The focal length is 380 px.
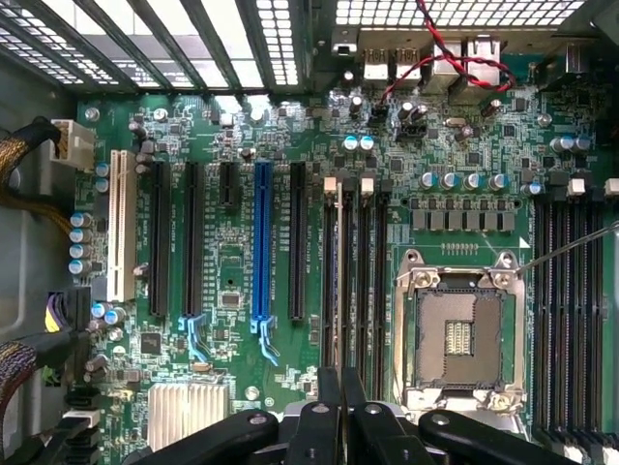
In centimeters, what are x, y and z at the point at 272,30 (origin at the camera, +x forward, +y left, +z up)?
(15.9, 1.5, 8.7)

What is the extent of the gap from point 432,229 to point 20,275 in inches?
8.87

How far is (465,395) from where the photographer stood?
8.67 inches

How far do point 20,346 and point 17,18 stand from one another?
0.442ft

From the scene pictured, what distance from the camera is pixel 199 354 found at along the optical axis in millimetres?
211

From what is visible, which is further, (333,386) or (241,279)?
(241,279)

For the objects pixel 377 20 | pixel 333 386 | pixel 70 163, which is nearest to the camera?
pixel 333 386

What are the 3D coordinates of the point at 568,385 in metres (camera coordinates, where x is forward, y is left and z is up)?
(0.222, -0.153, -0.087)

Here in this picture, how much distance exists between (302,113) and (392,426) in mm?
183

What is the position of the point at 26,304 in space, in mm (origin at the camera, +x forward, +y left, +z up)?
(202, 152, -36)

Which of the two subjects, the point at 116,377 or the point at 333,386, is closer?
the point at 333,386

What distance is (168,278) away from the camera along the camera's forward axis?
0.23m

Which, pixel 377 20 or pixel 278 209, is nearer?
pixel 377 20

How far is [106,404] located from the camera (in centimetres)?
22.7

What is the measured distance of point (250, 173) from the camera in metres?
0.23

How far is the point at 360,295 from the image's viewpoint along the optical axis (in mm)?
224

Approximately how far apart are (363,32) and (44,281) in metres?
0.22

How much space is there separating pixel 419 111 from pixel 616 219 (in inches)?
5.27

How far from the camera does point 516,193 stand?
22.4 cm

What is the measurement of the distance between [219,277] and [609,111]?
25.2 cm

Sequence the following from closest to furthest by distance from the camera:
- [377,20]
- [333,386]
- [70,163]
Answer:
[333,386] → [377,20] → [70,163]

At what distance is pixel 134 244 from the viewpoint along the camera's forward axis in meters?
0.23

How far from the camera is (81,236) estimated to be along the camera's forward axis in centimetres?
22.0
